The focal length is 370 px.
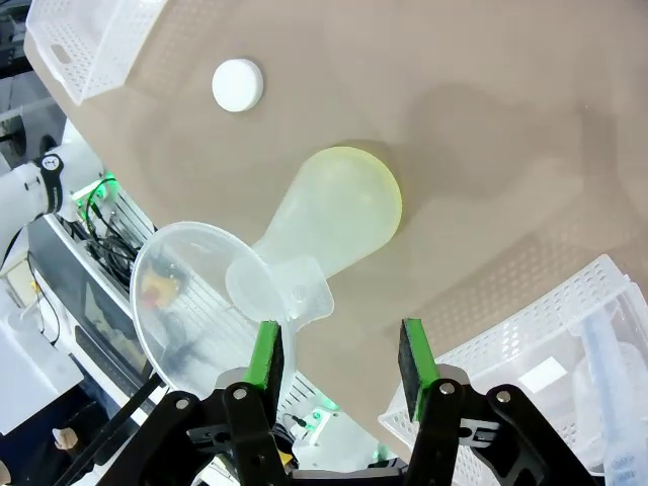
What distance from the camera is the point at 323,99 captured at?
31.0cm

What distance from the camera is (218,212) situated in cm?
41.5

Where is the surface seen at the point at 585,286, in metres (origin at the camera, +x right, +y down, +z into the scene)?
(0.222, 0.032, 0.257)

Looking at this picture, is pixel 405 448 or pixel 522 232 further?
pixel 405 448

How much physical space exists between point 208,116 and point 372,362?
1.119 feet

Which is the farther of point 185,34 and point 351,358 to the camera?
point 351,358

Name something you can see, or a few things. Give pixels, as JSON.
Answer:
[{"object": "funnel", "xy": [192, 294]}]

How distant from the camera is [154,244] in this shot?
0.160 metres

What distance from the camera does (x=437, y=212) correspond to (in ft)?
1.041

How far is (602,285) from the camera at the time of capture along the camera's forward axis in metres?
0.236

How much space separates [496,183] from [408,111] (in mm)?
96

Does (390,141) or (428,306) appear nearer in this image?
(390,141)

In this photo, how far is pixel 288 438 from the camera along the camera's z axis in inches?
31.49

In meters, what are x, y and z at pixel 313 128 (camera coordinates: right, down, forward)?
(-0.011, -0.112, 0.327)

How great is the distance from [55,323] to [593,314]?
1.383m

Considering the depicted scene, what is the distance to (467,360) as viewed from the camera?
33.0cm

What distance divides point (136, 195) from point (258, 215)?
20.9 cm

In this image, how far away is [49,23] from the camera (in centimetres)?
33.3
